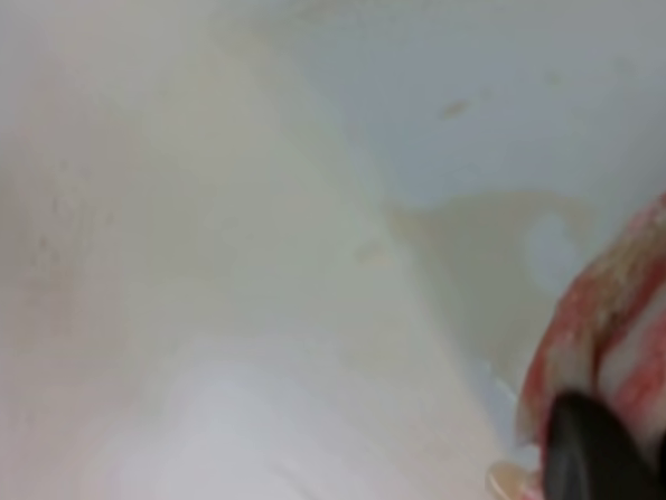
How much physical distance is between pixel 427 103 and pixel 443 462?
0.304 ft

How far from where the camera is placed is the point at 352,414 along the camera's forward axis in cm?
18.7

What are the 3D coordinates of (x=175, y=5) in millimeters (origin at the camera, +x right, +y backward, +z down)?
(-51, -224, -79)

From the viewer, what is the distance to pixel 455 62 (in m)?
0.176

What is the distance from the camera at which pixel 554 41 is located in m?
0.164

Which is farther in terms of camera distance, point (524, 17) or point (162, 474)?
point (162, 474)

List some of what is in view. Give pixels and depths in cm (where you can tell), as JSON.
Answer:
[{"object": "rag", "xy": [621, 318]}, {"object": "tan coffee stain", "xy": [493, 245], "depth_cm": 16.9}]

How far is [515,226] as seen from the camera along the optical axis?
0.166m

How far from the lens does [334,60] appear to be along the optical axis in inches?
7.64

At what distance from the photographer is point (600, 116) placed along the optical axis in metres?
0.158

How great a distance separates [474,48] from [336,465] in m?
0.117

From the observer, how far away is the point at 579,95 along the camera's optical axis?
16.1cm

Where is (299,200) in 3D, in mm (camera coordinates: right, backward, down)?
(-10, -198, -14)

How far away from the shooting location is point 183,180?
22.1 centimetres

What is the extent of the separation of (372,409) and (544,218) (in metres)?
0.068
